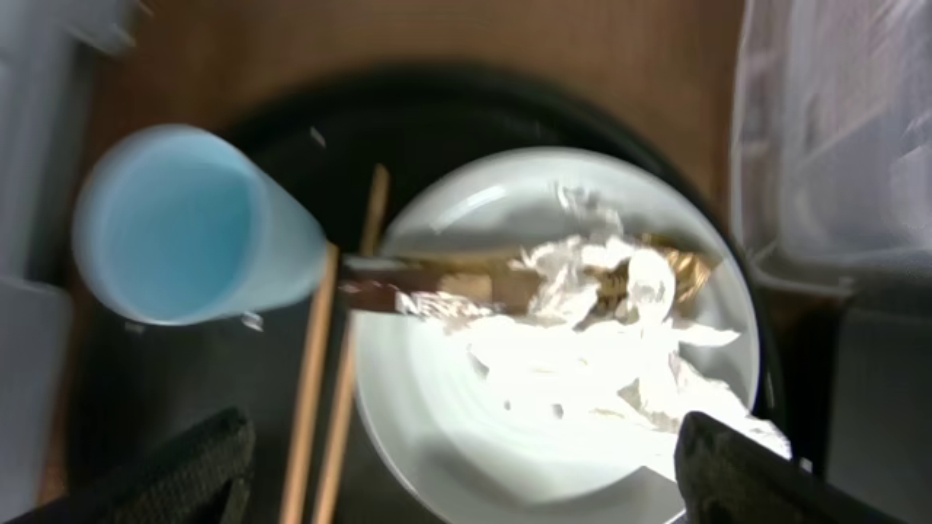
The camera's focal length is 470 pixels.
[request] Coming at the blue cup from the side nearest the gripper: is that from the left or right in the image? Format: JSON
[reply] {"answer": "right"}
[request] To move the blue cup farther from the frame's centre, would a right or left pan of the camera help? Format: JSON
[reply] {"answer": "right"}
